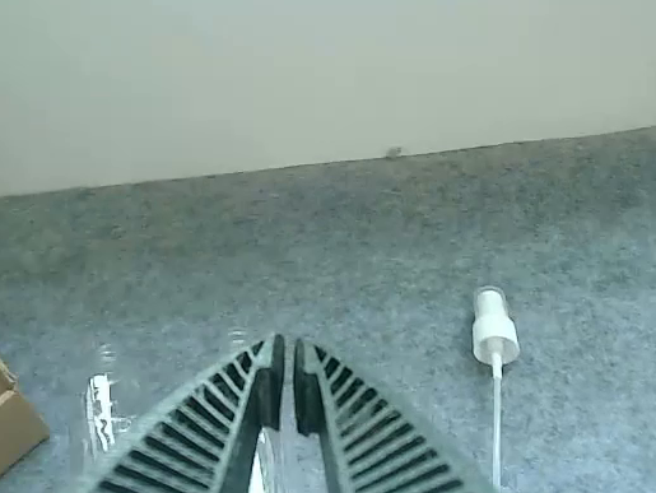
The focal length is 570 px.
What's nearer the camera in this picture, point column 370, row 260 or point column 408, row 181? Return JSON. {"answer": "point column 370, row 260"}
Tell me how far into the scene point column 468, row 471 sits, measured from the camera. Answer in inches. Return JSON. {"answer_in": 3.4}
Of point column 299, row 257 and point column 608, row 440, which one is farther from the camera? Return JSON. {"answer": "point column 299, row 257"}
